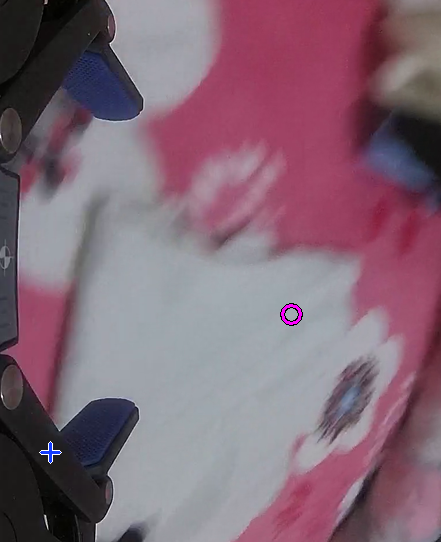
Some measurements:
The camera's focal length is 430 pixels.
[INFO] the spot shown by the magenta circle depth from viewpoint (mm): 357
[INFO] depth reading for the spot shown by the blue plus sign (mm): 72
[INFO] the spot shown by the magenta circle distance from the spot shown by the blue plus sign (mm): 300
